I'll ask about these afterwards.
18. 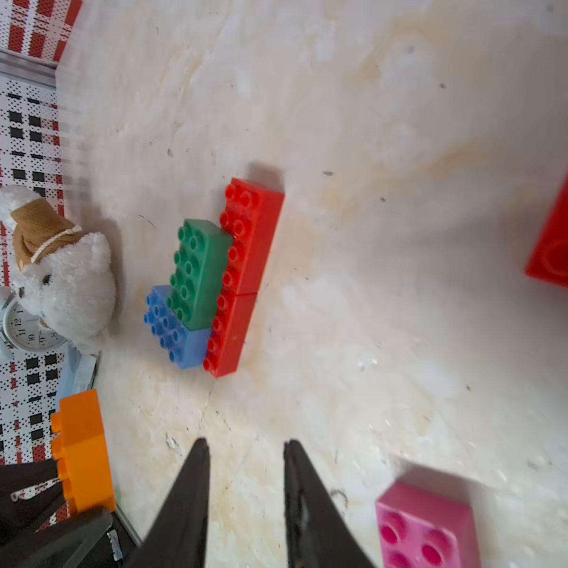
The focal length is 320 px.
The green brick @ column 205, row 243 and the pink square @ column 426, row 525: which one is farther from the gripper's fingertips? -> green brick
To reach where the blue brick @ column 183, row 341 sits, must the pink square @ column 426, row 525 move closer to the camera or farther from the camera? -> farther
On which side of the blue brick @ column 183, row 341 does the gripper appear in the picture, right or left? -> right
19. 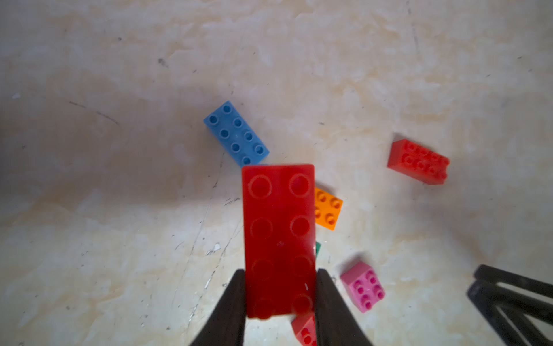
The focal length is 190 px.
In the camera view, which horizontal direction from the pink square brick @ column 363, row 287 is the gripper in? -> left
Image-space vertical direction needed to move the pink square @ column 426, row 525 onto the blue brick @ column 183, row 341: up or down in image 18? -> up
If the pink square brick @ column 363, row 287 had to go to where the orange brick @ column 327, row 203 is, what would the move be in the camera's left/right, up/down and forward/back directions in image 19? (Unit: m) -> left by 0.035, up by 0.078, forward by 0.005
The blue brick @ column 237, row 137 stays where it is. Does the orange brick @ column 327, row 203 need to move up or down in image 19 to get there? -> up
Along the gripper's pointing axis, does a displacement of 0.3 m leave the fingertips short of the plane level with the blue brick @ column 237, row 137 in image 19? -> No
